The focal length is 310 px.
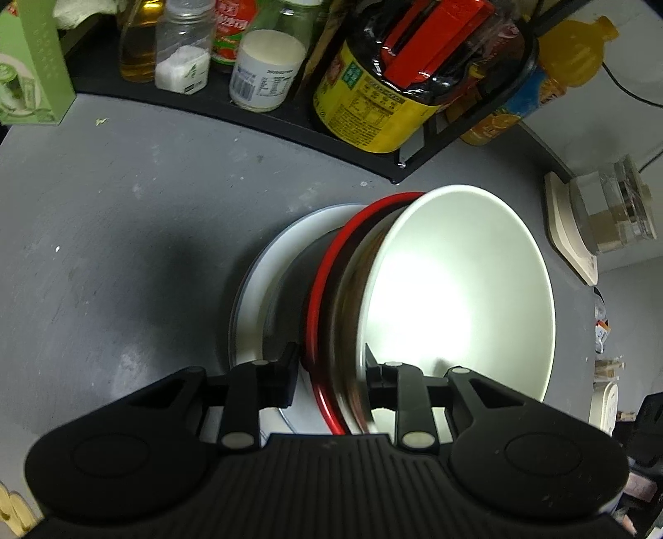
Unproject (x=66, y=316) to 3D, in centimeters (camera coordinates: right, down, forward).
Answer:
(-18.4, 3.0, 15.6)

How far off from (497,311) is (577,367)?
424 mm

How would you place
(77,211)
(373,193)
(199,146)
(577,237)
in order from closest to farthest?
(77,211) < (199,146) < (373,193) < (577,237)

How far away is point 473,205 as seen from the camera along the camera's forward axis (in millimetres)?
151

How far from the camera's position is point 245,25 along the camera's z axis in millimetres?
180

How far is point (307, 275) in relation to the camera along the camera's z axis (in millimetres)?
200

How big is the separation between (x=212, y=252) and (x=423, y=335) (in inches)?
6.18

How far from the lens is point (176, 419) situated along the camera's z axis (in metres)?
0.06

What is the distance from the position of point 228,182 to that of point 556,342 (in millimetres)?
491

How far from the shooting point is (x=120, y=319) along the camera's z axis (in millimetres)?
174

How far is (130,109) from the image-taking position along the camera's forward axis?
0.658 feet

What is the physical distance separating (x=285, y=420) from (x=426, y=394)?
0.12m

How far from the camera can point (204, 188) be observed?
217 mm

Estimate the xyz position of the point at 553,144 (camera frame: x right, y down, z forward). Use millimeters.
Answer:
(397, -230, 402)

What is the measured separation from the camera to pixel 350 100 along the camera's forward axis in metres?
0.21

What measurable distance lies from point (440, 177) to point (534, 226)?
21.2 cm

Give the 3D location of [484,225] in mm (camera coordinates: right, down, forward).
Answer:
(91, -28, 163)

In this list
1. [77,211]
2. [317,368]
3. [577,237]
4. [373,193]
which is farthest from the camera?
[577,237]

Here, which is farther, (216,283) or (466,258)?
(216,283)

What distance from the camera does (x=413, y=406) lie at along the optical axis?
7.4cm

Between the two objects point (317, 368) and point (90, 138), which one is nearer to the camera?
point (317, 368)

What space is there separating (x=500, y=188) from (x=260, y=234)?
0.34m

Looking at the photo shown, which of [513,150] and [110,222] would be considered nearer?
[110,222]
